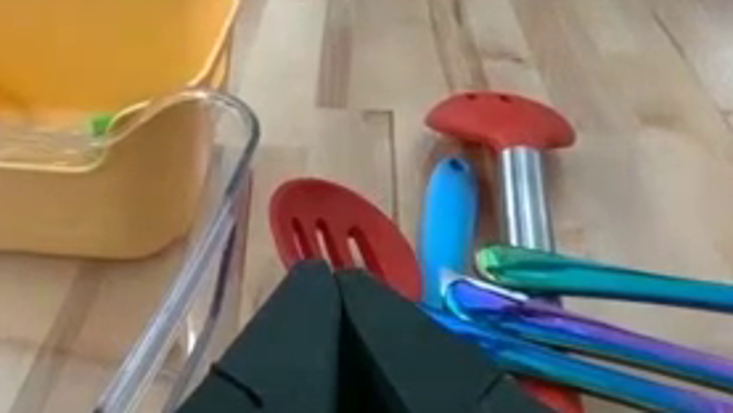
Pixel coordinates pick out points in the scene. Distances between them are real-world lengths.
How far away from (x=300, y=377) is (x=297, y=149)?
36.1 cm

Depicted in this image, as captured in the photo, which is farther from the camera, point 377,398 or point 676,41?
point 676,41

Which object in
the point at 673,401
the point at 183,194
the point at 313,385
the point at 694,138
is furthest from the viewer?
the point at 694,138

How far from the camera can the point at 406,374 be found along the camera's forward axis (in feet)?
0.26

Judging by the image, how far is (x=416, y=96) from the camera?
49.3 cm

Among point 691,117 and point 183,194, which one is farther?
point 691,117

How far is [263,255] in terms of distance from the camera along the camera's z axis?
1.173 feet

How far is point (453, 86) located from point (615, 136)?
97mm

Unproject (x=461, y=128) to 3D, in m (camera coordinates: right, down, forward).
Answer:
(0.042, -0.036, 0.403)

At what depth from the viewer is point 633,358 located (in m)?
0.29

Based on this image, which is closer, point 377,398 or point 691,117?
point 377,398

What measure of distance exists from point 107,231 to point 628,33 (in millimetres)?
391

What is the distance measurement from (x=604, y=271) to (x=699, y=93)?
0.24 metres

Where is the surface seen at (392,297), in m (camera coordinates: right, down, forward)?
(0.003, 0.010, 0.098)

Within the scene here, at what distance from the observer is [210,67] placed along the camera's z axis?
1.085 feet

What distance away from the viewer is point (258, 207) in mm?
384

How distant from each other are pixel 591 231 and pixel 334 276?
0.970 feet

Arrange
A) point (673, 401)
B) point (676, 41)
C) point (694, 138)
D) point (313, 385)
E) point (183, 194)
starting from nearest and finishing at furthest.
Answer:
point (313, 385)
point (673, 401)
point (183, 194)
point (694, 138)
point (676, 41)

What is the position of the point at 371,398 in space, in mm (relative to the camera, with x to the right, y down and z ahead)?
(0, 18, 83)

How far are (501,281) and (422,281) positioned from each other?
30mm

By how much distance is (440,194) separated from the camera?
0.38 m

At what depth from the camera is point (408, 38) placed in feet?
1.85

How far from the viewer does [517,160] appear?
364mm
